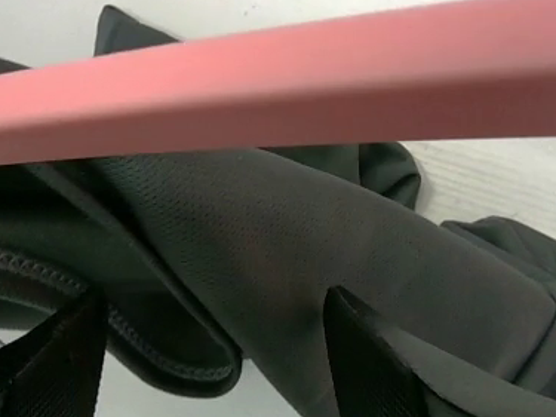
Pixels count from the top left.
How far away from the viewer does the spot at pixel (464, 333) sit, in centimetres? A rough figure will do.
Looks like 19 cm.

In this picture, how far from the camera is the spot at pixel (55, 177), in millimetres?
The spot at pixel (55, 177) sits about 97 mm away.

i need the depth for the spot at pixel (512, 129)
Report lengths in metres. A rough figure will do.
Roughly 0.06 m from the viewpoint.

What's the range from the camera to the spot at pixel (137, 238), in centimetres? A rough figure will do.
It's 11 cm away.

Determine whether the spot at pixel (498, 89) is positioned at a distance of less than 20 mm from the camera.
Nope.

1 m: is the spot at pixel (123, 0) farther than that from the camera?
Nope.

